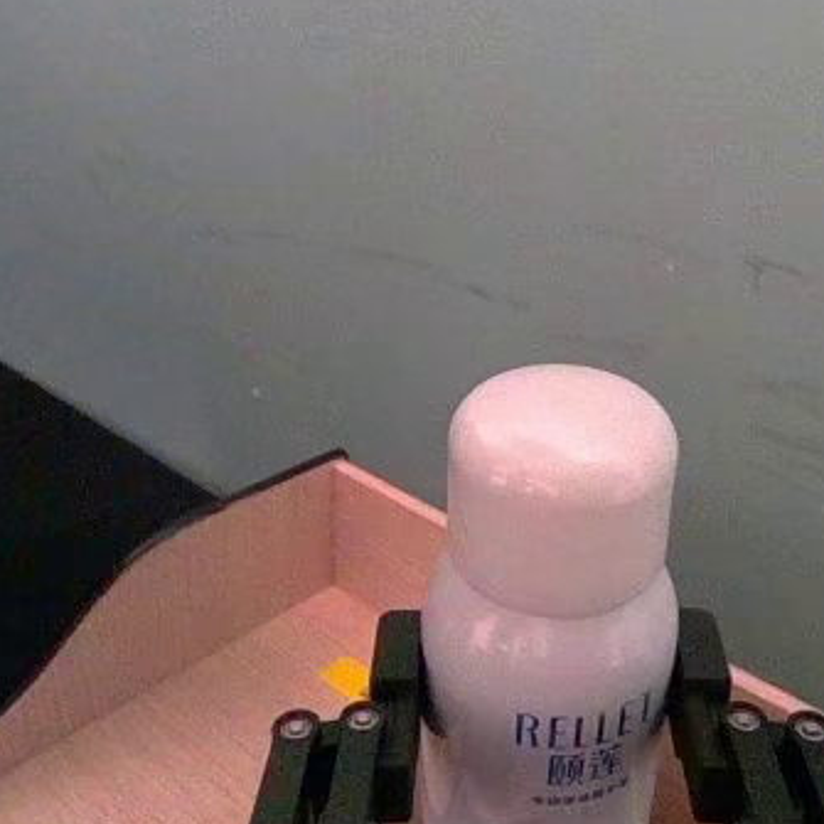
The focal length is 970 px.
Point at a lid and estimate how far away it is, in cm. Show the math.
Position in the image: (559, 451)
Opposite edges: (554, 616), (568, 366)
Apparent span = √((568 − 554)² + (616 − 366)²) = 250 px
Real span ≈ 3.7 cm
Depth = focal length × real span ÷ apparent span = 970 × 3.7 ÷ 250 = 14.4 cm
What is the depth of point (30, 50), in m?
0.581
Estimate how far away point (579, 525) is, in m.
0.133
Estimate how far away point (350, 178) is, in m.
0.440
